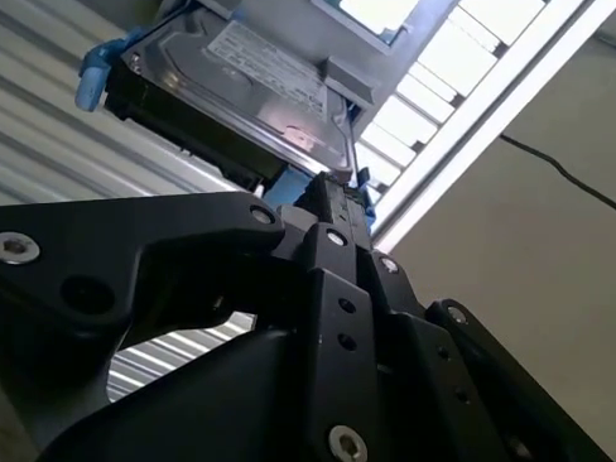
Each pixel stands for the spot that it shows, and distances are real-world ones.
Query: How far are pixel <308, 393> and pixel <322, 380> from each other? Tell me briefly.
Result: Roughly 0.4 cm.
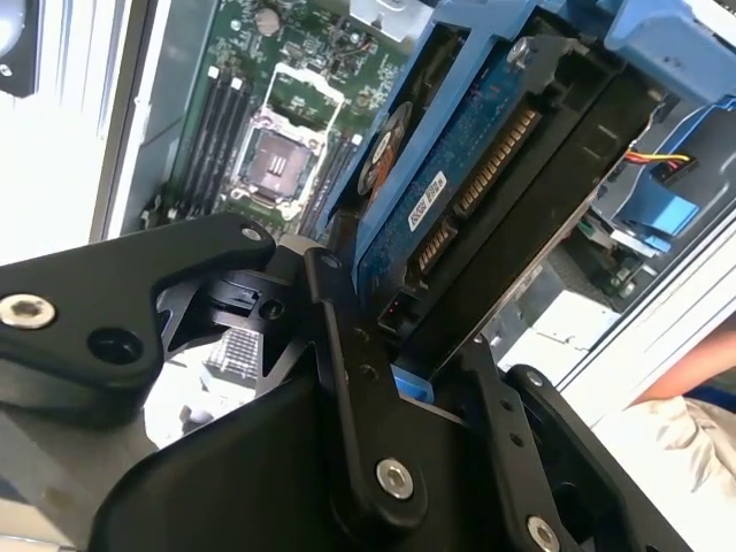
Query: How far are pixel <228, 146> and pixel <397, 345> from each other? Tell me briefly.
Result: Roughly 38.5 cm.
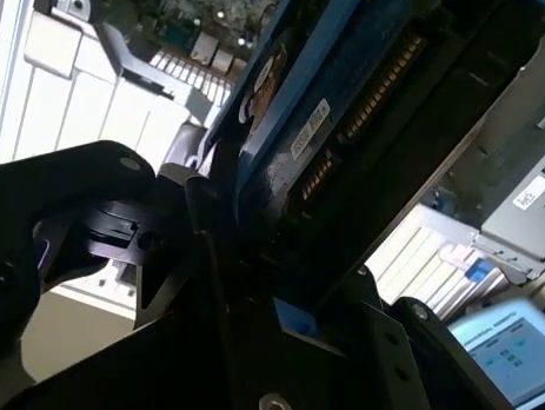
Query: How far are pixel <337, 269> and pixel <112, 186> from each other? Tell me briefly.
Result: Roughly 5.3 cm.
